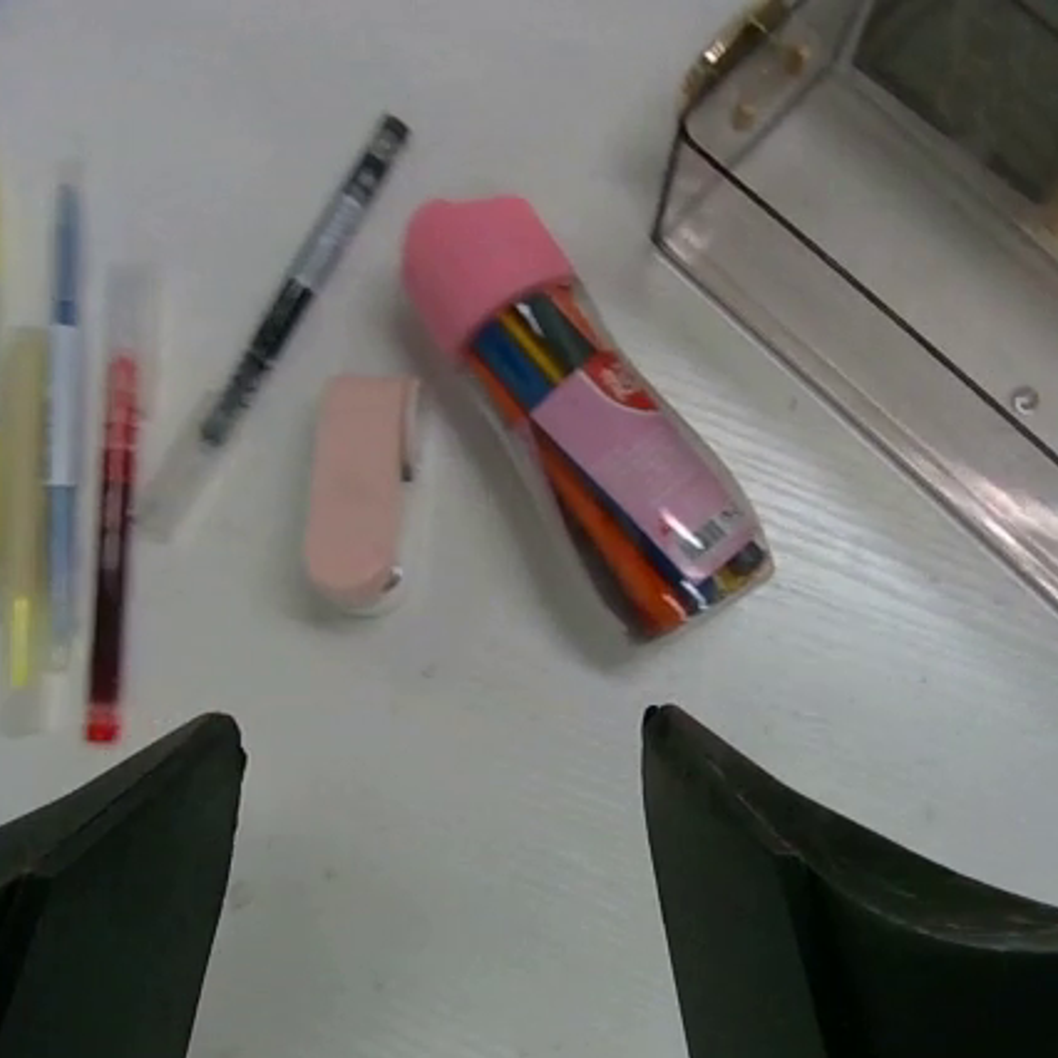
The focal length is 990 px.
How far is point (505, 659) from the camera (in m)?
0.281
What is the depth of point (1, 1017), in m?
0.075
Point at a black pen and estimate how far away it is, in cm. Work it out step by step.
Position in the image: (189, 460)
Edges: (147, 532), (397, 120)
Size in the image = sqrt((397 - 147)^2 + (532 - 120)^2) = 482 px
True size ≈ 14.4 cm
Depth = focal length * true size / size in the image = 990 * 14.4 / 482 = 29.6 cm
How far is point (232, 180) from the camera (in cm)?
29.8
